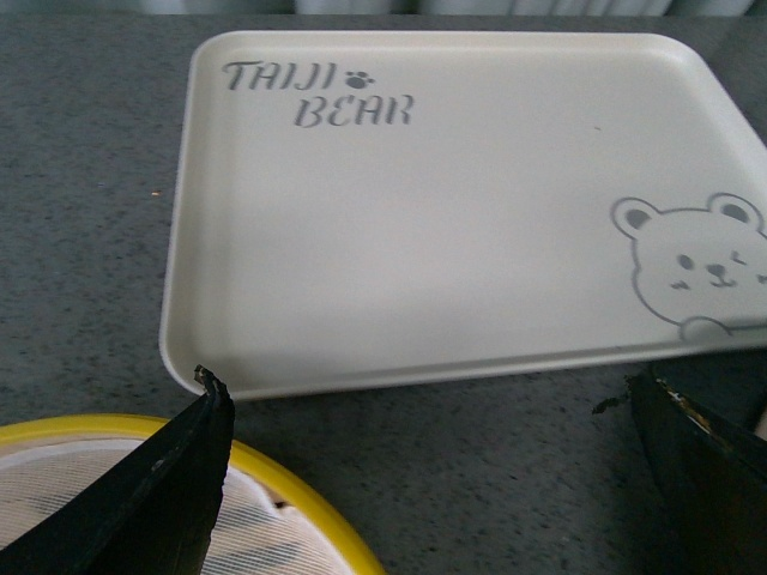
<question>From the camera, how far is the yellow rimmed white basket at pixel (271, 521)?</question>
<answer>6.2 inches</answer>
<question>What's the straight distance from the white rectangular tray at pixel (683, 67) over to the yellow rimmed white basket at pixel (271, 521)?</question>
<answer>18.2 inches</answer>
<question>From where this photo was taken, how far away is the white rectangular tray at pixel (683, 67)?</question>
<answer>15.7 inches</answer>
